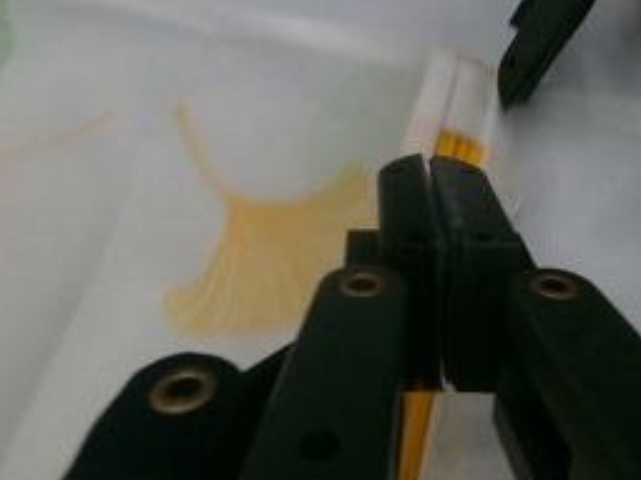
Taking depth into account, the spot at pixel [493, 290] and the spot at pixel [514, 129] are 8.6cm apart.
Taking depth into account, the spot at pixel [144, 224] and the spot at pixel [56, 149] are 3.4cm apart.
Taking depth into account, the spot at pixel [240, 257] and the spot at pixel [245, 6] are 8.5cm apart.
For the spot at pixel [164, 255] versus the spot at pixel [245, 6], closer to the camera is the spot at pixel [164, 255].
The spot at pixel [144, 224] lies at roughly 14.1cm from the camera.
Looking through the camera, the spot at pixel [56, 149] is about 15.1cm away.
